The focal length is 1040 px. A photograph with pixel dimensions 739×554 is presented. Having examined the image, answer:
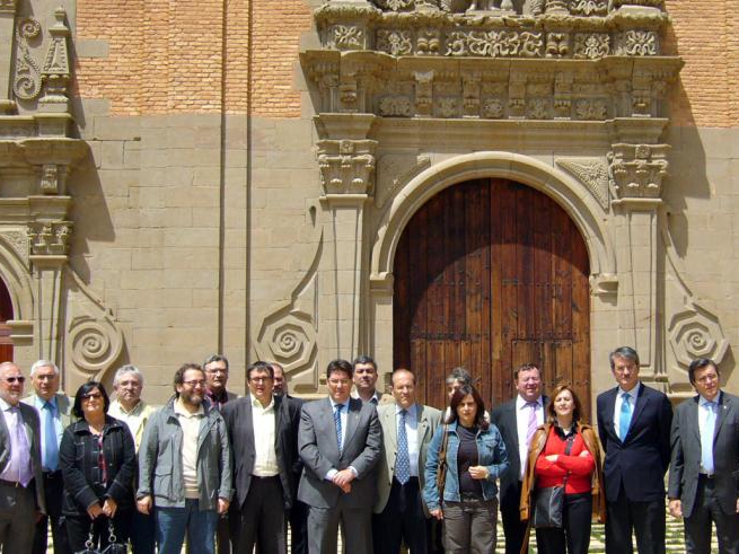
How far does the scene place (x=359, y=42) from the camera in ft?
41.0

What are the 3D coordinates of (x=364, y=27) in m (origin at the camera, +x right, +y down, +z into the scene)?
(-0.05, -2.99, 12.55)

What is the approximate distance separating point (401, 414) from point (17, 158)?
718 centimetres

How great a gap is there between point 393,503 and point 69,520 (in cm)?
220

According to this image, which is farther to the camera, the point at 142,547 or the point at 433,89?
the point at 433,89

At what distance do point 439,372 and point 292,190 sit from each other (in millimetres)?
2850

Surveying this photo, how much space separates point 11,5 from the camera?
42.7 feet

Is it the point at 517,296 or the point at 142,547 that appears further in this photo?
the point at 517,296

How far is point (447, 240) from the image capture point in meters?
12.9

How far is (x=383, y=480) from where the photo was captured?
24.4ft

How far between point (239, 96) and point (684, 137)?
5510 mm

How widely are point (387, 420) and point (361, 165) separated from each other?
548cm

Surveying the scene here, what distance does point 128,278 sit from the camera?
41.5 ft

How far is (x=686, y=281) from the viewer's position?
1257cm

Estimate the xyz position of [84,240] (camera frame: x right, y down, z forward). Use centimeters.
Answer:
(-342, -43, 1273)

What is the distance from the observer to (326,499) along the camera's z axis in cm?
727

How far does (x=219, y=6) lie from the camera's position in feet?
42.0

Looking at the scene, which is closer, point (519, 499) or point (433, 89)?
point (519, 499)

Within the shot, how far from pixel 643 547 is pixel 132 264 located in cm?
754

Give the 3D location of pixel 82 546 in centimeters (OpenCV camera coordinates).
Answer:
(-186, 176, 691)

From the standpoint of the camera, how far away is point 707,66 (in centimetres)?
1297
